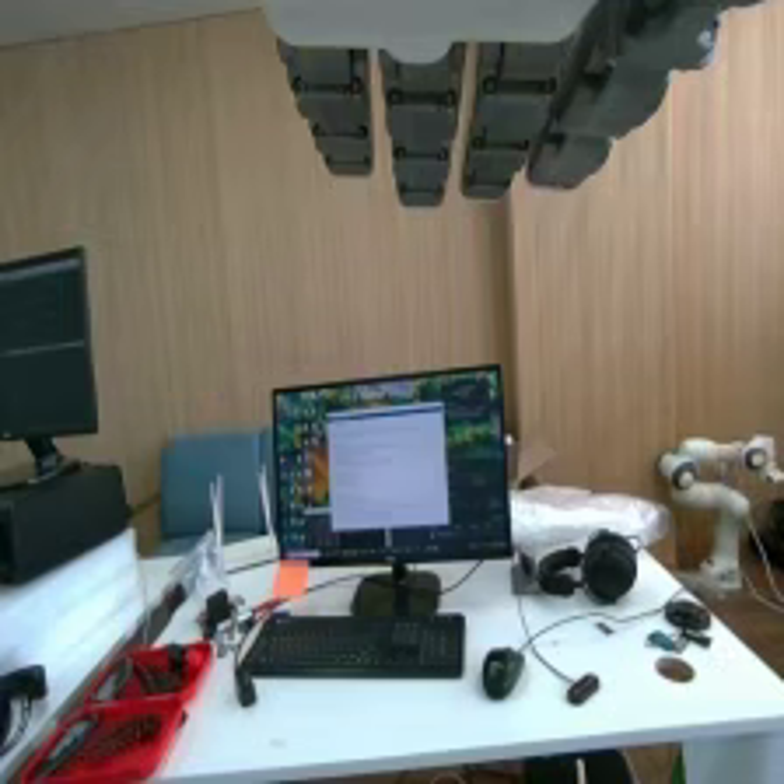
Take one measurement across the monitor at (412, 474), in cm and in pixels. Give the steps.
True span ≈ 53.8 cm
Edge pixels: (279, 480), (506, 471)
Span in the image = √((506 − 279)² + (480 − 471)²) = 227 px
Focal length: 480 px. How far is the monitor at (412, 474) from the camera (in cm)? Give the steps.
Depth = focal length × true span ÷ span in the image = 480 × 53.8 ÷ 227 = 113.8 cm
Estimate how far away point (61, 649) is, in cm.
107.7
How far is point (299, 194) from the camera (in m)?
2.72
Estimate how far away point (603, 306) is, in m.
2.55
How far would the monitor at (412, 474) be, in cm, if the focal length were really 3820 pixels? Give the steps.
Depth = focal length × true span ÷ span in the image = 3820 × 53.8 ÷ 227 = 905.4 cm
